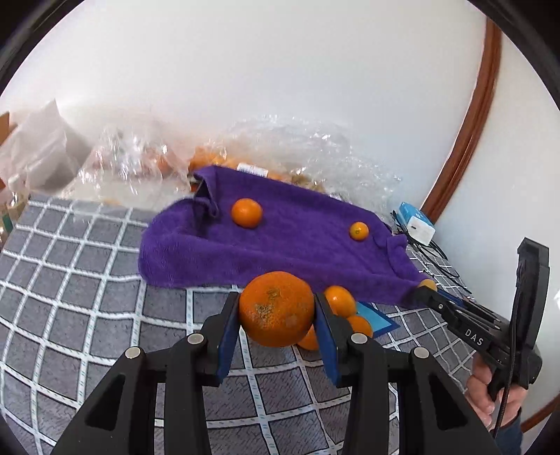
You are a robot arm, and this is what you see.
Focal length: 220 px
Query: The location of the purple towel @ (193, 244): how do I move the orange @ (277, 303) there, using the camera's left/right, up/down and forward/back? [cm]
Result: left: 6.9 centimeters; up: 2.7 centimeters; forward: 7.0 centimeters
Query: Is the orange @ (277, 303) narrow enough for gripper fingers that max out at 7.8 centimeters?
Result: yes
